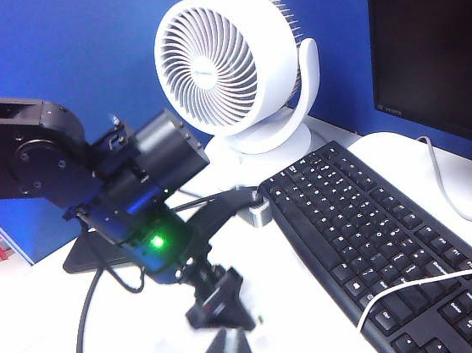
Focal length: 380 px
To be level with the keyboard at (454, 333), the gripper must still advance 0.171m.
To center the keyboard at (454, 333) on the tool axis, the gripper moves 0.176m right and 0.218m down.
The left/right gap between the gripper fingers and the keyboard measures 0.176m right.
